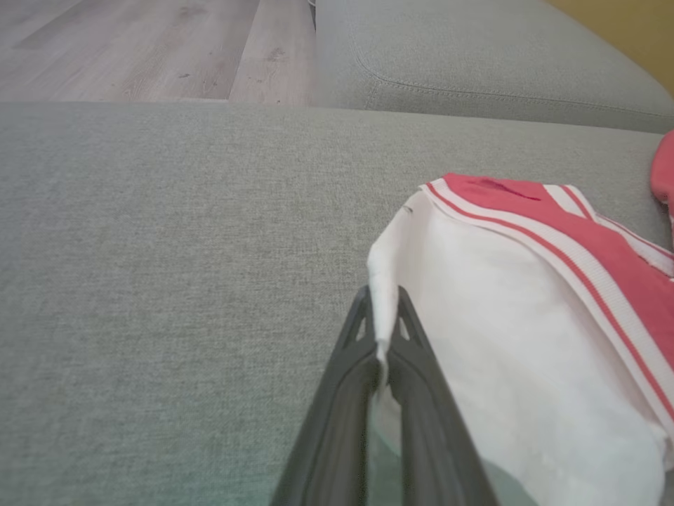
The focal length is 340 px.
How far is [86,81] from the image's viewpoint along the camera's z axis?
105.8 centimetres

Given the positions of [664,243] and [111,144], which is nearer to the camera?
[664,243]

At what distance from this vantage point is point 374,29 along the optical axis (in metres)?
0.502

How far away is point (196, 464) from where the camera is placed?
0.102 m

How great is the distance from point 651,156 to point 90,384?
1.268 feet

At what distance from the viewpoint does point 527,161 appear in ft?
0.736

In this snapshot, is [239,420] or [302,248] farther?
[302,248]

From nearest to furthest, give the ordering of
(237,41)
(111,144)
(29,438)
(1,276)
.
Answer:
(29,438) → (1,276) → (111,144) → (237,41)

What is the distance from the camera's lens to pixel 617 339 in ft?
0.355

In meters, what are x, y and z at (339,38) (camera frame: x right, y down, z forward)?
(0.005, -0.336, 0.548)

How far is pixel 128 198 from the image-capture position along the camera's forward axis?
180mm

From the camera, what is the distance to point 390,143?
9.17 inches

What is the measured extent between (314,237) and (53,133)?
18.6 centimetres

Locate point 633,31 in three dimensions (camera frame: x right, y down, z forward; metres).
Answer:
(0.595, -0.452, 0.614)

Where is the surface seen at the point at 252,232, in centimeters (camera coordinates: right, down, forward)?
(-3.8, -0.9, 16.5)

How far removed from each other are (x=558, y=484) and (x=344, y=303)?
0.092 metres

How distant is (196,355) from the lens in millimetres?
124

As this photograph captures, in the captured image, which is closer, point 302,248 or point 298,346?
point 298,346

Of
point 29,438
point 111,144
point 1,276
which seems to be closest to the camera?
point 29,438

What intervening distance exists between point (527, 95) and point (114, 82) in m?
1.133

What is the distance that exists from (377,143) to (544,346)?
167 mm

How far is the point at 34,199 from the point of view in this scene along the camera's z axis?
17.9 centimetres

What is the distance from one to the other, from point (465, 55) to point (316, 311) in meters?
0.456
